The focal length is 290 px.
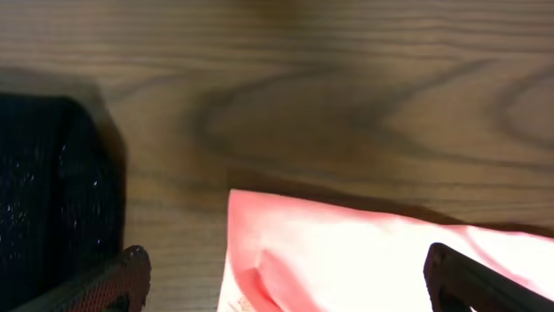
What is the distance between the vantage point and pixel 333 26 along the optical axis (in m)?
0.202

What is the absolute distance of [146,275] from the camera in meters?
0.094

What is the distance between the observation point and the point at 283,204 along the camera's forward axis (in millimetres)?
172

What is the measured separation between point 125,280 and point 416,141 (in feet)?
0.583

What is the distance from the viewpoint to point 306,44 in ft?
0.653

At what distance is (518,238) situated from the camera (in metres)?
0.172

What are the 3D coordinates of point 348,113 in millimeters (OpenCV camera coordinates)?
(48, -28, 191)

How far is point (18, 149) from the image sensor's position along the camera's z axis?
0.153 meters

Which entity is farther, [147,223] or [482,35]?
[482,35]

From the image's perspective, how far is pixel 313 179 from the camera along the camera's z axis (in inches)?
7.23

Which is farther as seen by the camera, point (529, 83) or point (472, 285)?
point (529, 83)

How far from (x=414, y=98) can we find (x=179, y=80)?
0.520 feet

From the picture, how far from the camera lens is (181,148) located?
18.7cm

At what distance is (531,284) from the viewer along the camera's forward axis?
0.554ft

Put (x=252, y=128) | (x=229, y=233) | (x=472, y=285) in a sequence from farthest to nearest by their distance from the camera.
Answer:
(x=252, y=128) > (x=229, y=233) > (x=472, y=285)

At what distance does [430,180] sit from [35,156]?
0.230 metres

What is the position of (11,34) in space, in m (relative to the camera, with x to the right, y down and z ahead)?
(-0.181, -0.083, 0.200)

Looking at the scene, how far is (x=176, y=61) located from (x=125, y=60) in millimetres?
35

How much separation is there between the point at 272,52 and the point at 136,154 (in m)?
0.112

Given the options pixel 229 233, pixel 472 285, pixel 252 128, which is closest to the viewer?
pixel 472 285

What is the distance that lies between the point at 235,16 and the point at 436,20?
0.469 feet

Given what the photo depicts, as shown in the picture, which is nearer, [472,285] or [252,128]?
[472,285]

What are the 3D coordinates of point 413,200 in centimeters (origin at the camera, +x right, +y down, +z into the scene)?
(8.7, 2.8, 18.2)
